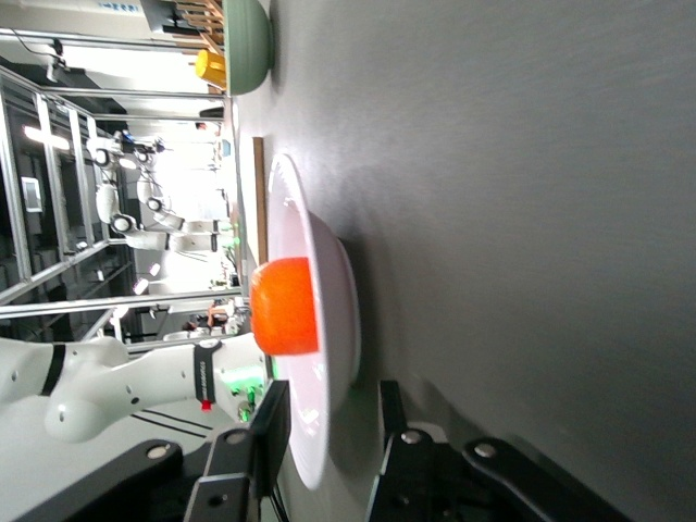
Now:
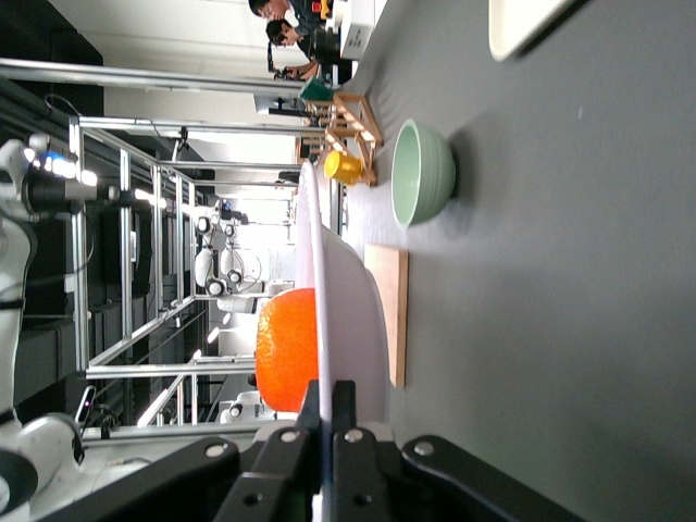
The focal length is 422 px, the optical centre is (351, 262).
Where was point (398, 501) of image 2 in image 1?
on the gripper
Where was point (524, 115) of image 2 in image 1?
out of view
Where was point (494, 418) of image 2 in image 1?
hidden
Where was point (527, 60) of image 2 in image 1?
out of view
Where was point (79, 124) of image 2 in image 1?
out of view
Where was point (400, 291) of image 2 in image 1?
[257, 177]
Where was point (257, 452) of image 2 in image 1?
on the gripper
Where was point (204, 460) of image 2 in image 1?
on the gripper
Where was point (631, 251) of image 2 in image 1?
[327, 44]
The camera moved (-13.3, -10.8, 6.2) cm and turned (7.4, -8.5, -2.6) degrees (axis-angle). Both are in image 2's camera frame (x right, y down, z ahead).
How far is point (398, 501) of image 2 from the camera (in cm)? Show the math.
In image 1: it moves with the camera, so can't triangulate
Depth ≈ 10.8 cm
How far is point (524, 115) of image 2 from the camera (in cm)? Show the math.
In image 1: out of view, so can't triangulate
Depth ≈ 36.4 cm
